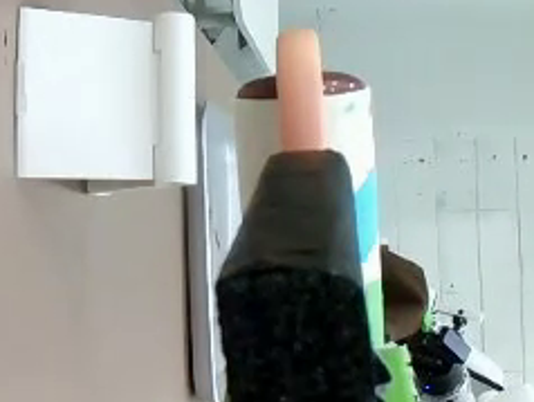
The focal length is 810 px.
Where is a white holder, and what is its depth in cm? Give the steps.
Position in the image: (104, 81)
Opposite edges: (16, 99), (196, 99)
Apparent size = 196 - 16 = 180 px
Real size ~ 11.1 cm
Distance from the camera = focal length * real size / apparent size = 810 * 11.1 / 180 = 50.0 cm
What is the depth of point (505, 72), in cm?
410.5
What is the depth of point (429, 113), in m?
4.193
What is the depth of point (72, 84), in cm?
47.7
